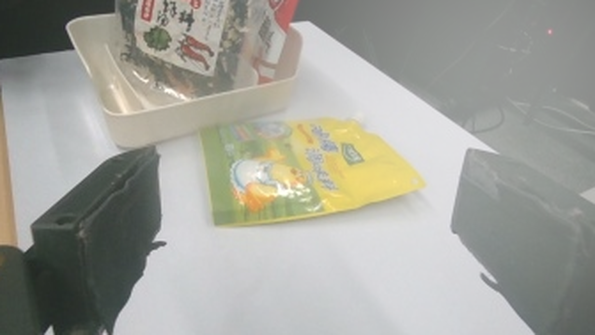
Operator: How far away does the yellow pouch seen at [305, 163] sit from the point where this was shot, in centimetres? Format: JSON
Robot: {"estimate_cm": 38}
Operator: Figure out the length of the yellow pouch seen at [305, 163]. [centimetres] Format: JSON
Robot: {"estimate_cm": 20}
